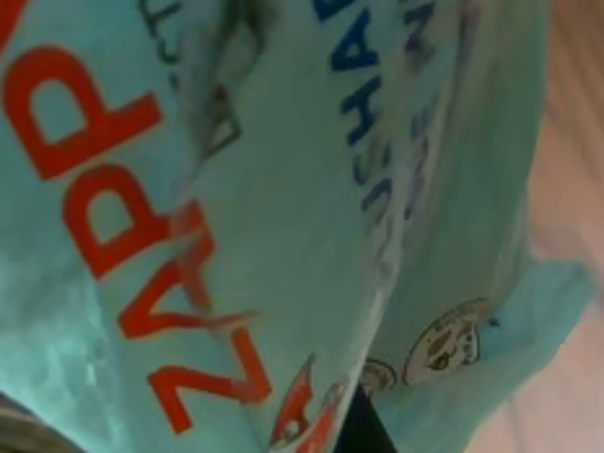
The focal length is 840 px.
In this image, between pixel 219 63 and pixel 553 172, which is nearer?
pixel 219 63

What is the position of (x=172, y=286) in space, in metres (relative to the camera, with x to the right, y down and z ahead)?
(-0.010, 0.005, 0.067)

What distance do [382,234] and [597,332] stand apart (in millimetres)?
229

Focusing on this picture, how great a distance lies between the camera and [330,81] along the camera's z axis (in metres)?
0.070

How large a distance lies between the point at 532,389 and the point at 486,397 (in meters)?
0.175

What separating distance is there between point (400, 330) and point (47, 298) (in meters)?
0.059

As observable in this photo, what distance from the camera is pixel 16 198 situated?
61 millimetres

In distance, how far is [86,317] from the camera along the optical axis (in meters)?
0.066

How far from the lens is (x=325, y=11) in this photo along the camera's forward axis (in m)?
0.067

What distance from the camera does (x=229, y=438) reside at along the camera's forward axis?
2.83 inches

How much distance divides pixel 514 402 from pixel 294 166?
0.860 ft

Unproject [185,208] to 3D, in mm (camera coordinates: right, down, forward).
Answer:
(-9, -2, 66)

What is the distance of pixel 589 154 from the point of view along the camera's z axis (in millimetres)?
303

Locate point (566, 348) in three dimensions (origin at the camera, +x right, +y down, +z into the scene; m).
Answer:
(0.089, 0.040, 0.297)

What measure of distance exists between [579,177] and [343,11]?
25.5 centimetres

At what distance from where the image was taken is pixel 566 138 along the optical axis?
313 millimetres

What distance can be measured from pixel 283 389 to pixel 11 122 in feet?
0.106

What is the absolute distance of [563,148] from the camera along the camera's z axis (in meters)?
0.313

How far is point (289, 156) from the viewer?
70 mm
